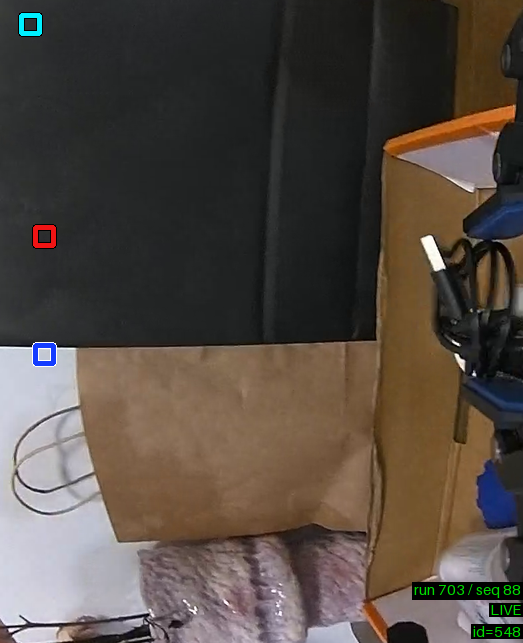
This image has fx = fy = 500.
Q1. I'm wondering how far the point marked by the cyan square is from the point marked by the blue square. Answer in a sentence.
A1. The actual distance between the point marked by the blue square and the point marked by the cyan square is close to 273 millimeters.

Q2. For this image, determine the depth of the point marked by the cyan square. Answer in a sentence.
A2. From where the picture was taken, the point marked by the cyan square is about 245 millimeters away.

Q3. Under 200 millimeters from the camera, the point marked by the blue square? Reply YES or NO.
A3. NO

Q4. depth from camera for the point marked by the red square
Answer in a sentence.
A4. By my estimate, the point marked by the red square is 291 millimeters from the camera.

